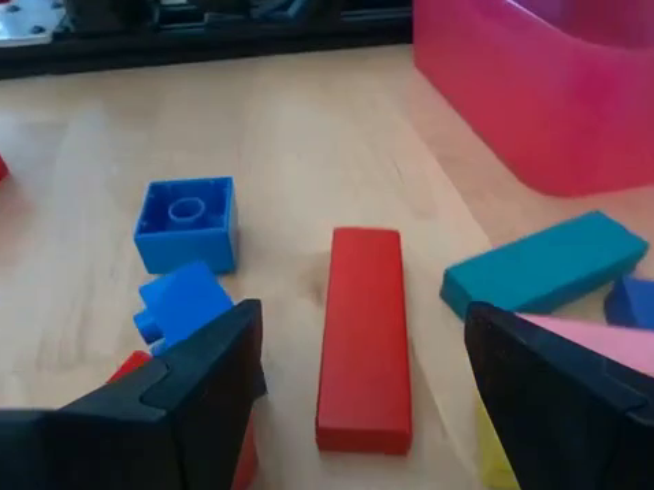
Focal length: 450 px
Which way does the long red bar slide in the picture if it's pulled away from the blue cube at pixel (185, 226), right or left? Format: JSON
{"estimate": "right"}

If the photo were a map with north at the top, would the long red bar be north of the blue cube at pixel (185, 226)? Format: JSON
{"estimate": "no"}

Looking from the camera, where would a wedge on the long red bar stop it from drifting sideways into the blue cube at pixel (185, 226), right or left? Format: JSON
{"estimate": "left"}

